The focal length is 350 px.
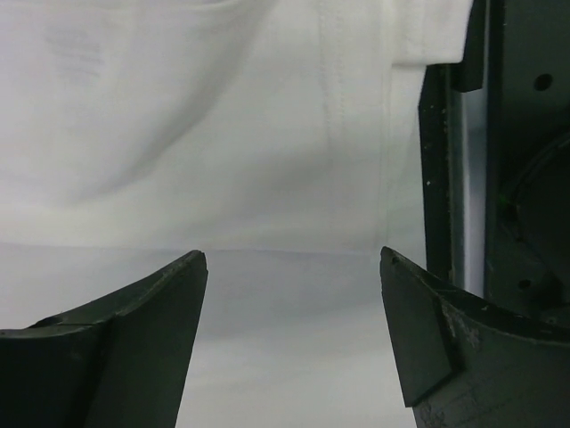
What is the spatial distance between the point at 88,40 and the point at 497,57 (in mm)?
159

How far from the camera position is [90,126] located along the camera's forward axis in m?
0.157

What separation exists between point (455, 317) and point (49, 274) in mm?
210

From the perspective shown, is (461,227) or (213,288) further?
(213,288)

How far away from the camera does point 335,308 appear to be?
203 mm

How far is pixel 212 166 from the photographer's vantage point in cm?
16.4

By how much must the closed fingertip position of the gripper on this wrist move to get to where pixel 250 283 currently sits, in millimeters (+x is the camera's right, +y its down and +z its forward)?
(-21, 19, 47)

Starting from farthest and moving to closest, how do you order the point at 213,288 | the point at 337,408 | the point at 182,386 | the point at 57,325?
1. the point at 337,408
2. the point at 213,288
3. the point at 182,386
4. the point at 57,325

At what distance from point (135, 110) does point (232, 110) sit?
0.139 feet

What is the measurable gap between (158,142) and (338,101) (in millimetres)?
82

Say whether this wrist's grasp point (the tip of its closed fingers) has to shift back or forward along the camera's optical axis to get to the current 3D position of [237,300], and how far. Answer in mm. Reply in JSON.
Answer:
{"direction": "forward", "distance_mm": 54}

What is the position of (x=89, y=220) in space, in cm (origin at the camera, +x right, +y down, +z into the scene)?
(-10.2, 0.2, 18.1)

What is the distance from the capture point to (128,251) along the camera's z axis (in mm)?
190

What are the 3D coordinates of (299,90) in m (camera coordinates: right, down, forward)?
(0.005, -0.052, 0.146)

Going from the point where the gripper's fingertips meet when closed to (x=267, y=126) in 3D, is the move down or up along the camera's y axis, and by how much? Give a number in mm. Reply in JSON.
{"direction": "up", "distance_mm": 59}

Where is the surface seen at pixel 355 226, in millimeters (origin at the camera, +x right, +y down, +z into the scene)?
(34, 5, 174)

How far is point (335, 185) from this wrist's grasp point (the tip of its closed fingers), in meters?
0.043

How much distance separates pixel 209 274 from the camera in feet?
0.638

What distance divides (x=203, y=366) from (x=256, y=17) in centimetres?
20.4

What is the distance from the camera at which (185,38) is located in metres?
0.138

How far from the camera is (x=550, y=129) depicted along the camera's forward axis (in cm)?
13.7

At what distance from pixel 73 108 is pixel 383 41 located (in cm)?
13.3

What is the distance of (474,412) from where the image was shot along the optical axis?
0.074 m

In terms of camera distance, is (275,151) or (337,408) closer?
(275,151)

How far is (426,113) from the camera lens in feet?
0.508

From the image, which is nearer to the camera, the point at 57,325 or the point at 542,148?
the point at 57,325

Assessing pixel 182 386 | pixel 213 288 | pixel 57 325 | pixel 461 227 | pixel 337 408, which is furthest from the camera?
pixel 337 408
